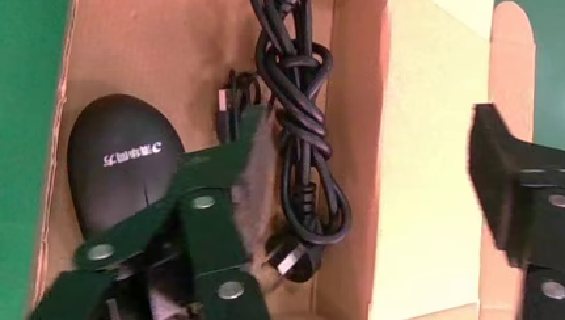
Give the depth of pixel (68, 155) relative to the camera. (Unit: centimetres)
Roughly 29.3 cm

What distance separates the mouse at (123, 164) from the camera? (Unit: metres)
Roughly 0.293 m

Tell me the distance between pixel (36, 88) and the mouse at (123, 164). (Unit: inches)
Roughly 2.3 in

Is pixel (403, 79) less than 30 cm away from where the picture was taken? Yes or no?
No

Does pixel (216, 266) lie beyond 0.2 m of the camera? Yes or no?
No

